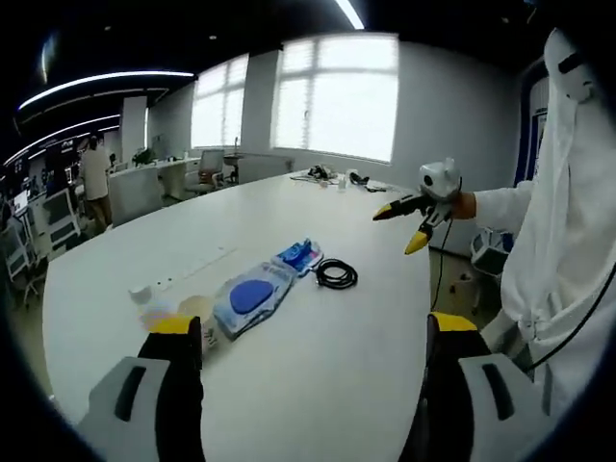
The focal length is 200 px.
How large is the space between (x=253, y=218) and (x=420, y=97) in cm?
225.5

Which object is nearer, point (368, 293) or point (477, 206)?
point (477, 206)

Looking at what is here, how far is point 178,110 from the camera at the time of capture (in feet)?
11.711

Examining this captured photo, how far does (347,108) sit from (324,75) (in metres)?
0.602

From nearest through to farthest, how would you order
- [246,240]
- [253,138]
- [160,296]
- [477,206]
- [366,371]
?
[366,371] < [477,206] < [160,296] < [246,240] < [253,138]

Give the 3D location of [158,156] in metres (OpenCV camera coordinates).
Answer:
(-4.748, -2.206, 4.522)

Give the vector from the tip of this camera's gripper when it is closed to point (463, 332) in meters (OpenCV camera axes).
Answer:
(0.077, 0.001, -0.054)

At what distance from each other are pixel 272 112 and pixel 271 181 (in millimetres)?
1807

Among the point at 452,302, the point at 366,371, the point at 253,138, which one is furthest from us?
the point at 253,138

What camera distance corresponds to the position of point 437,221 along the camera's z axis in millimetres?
324

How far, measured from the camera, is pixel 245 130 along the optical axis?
2.919 meters

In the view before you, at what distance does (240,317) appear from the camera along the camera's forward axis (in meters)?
0.353

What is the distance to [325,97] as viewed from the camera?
7.394 feet

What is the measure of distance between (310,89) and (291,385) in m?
2.962

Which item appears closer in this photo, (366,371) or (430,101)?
(366,371)

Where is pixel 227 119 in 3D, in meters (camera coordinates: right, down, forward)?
(-1.582, -1.989, 3.071)

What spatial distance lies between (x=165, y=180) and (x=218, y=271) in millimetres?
4083

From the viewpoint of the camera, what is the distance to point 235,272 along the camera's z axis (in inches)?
19.21

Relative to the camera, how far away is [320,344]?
32.6 centimetres

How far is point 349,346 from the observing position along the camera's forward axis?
1.064ft

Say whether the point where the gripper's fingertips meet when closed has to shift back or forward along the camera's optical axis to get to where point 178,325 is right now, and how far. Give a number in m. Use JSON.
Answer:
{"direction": "back", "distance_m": 0.055}

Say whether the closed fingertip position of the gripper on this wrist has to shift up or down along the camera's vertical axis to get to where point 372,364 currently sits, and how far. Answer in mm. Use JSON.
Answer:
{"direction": "down", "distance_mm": 186}

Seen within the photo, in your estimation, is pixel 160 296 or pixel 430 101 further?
pixel 430 101

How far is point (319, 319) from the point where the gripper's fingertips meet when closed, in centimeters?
28.9

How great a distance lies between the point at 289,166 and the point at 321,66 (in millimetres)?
1536

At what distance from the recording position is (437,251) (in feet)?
7.435

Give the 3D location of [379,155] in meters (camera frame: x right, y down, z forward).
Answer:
(0.784, -0.882, 2.236)
